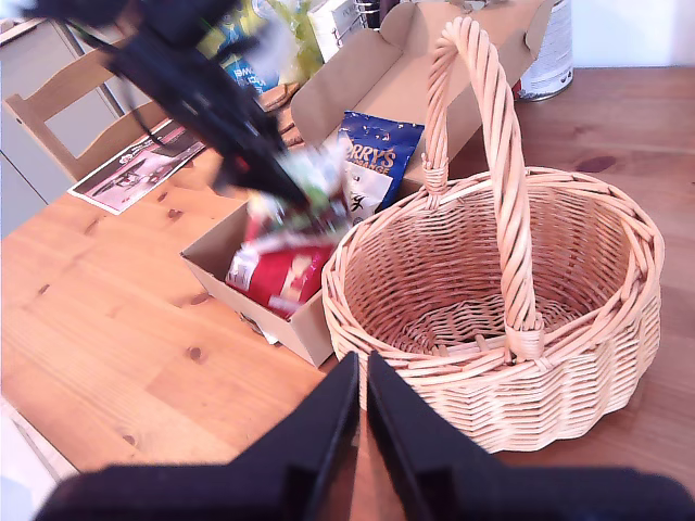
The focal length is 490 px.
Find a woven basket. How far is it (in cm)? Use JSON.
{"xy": [586, 359], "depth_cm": 26.2}
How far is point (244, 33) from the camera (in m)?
0.390
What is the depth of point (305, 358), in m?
0.441
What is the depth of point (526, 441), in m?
0.310
